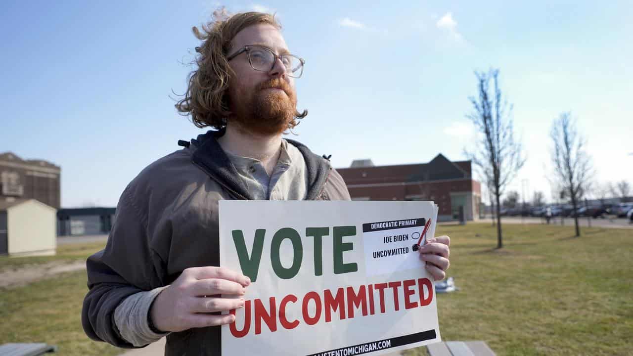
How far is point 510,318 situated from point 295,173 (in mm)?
5404

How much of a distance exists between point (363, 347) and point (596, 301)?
269 inches

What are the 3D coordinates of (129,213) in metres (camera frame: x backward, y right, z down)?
(-1.45, -0.69, 0.13)

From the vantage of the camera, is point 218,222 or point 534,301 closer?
point 218,222

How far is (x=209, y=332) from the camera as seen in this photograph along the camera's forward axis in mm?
1406

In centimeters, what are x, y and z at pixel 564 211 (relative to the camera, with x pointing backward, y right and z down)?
(-4647, 2941, 403)

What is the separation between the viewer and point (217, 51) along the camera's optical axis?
176 centimetres

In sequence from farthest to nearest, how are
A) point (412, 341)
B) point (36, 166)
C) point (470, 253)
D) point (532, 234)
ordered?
point (36, 166) > point (532, 234) > point (470, 253) > point (412, 341)

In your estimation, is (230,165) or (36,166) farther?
(36,166)

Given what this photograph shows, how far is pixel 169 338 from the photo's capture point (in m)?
1.50

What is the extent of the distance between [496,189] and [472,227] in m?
20.0

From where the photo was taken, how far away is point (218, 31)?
71.6 inches

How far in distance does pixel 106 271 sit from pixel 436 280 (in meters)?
1.42

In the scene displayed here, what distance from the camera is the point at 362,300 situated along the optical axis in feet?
5.36

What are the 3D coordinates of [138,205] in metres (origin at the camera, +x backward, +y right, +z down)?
(-1.46, -0.67, 0.10)

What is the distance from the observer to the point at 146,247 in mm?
1427

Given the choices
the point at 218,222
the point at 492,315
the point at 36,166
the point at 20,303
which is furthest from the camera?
the point at 36,166

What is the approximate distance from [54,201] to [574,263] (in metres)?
63.6

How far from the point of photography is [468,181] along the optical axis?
166ft

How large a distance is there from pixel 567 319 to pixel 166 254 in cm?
626

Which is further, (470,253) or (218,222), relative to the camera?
(470,253)

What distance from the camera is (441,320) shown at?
5.73 meters

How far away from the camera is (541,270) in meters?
9.92
